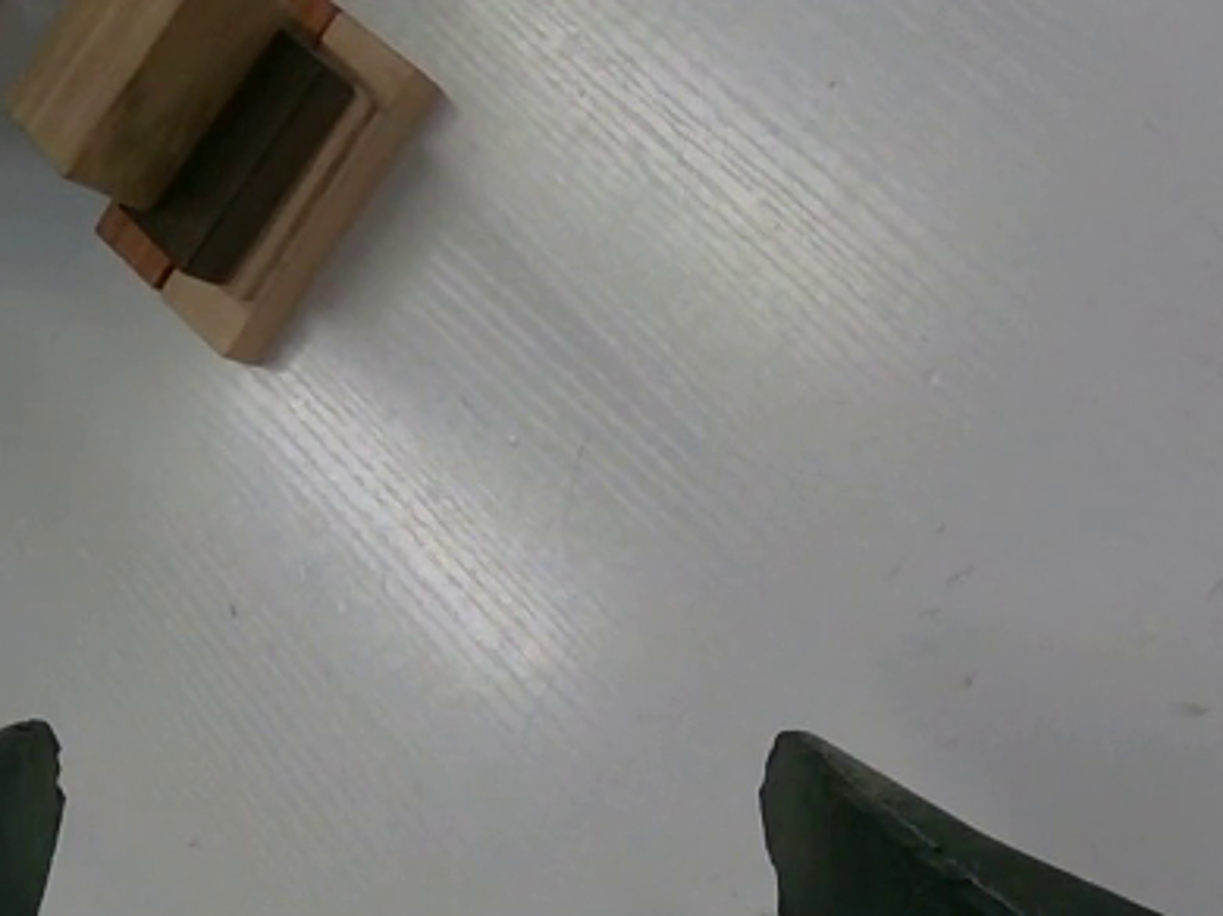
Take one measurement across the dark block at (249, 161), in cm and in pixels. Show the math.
Actual size: about 5.9 cm
Endpoints: (168, 256), (332, 66)
Size in the image = sqrt((332 - 168)^2 + (256 - 66)^2) = 251 px
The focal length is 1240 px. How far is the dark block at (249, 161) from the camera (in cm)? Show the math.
Distance = focal length * actual size / size in the image = 1240 * 5.9 / 251 = 29.1 cm
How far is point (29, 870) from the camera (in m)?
0.141
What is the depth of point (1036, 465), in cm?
25.8
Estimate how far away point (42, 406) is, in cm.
37.6
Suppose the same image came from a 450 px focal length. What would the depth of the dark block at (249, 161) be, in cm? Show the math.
Distance = focal length * actual size / size in the image = 450 * 5.9 / 251 = 10.6 cm
